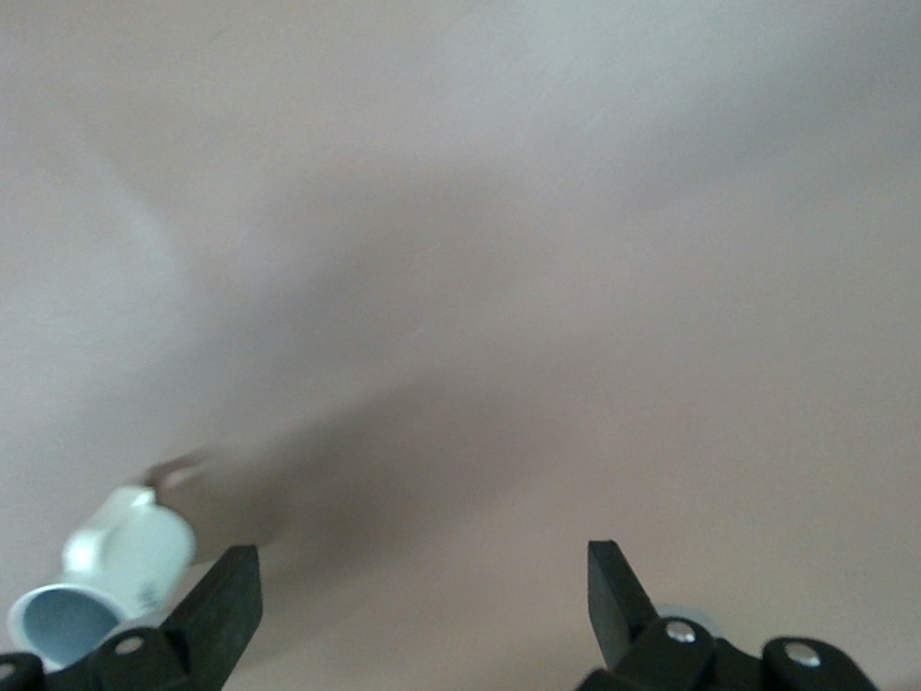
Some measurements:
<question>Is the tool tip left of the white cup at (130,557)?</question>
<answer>no</answer>
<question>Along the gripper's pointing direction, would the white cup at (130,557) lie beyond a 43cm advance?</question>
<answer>no</answer>
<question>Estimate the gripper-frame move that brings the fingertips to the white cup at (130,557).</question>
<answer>23.4cm left / 12.3cm down / 23.3cm forward</answer>
